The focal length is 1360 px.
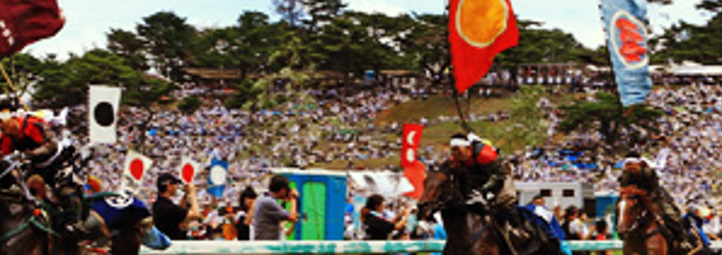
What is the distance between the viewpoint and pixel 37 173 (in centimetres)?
1296

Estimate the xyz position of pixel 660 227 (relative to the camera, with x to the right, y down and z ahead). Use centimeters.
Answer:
(425, 141, 1974)

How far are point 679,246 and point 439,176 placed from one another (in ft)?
19.8

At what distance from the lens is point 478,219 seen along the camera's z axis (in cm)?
1535

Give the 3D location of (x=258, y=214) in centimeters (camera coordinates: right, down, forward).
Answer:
(-150, 127, 1977)

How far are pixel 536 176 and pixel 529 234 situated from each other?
64.6m

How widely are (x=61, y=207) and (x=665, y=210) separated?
985cm

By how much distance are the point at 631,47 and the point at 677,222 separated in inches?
279

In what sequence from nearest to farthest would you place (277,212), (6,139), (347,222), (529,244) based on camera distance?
(6,139) < (529,244) < (277,212) < (347,222)

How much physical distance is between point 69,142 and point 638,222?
9387mm

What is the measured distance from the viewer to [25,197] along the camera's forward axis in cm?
1275

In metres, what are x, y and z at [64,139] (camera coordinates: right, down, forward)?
(-2.98, 0.12, 13.51)

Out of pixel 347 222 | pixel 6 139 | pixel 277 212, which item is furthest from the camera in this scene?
pixel 347 222

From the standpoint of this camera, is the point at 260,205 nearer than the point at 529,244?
No

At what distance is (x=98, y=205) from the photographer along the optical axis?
13.6 meters

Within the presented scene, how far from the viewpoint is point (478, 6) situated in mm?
21282

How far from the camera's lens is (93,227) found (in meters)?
13.3

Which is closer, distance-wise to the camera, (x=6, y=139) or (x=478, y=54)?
(x=6, y=139)

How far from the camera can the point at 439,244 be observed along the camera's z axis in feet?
66.5

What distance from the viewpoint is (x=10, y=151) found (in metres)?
13.1

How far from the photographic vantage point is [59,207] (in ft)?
42.7

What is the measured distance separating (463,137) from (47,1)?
18.3 ft

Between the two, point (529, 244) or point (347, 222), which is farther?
point (347, 222)
